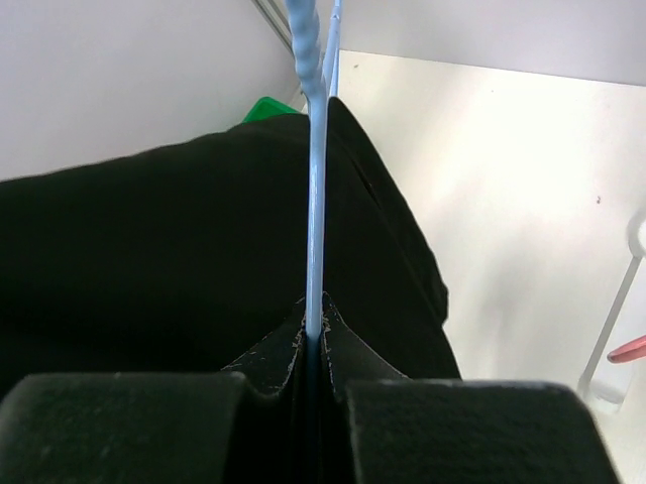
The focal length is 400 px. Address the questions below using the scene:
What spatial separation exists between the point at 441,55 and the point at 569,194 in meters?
0.29

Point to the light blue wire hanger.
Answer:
(315, 202)

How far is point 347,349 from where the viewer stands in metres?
0.09

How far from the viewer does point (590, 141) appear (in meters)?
0.47

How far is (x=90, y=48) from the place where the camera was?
52.2 cm

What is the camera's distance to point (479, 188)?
20.48 inches

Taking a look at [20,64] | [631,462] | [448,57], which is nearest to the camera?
[631,462]

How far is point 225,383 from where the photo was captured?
0.112ft

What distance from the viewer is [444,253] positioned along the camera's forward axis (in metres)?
0.51

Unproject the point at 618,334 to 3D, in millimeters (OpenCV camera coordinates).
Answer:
(292, 88, 387)

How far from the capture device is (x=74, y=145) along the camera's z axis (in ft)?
1.81

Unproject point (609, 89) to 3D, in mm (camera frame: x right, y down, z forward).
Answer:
(355, -194, 485)

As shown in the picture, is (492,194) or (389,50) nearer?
(492,194)

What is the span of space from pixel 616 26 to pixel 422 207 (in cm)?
28.5

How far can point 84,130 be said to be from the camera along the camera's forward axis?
0.55 meters

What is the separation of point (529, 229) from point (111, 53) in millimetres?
600

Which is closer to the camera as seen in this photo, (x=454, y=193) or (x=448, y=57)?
(x=454, y=193)

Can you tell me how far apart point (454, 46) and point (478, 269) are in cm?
32.9
